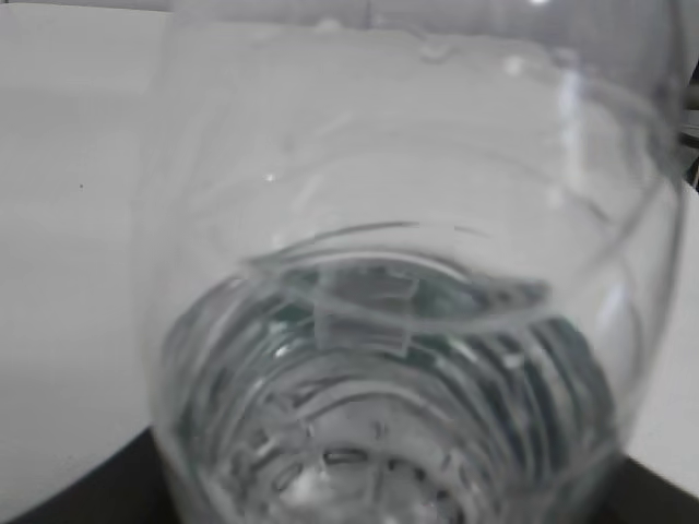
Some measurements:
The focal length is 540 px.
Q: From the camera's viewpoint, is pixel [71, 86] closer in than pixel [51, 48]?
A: yep
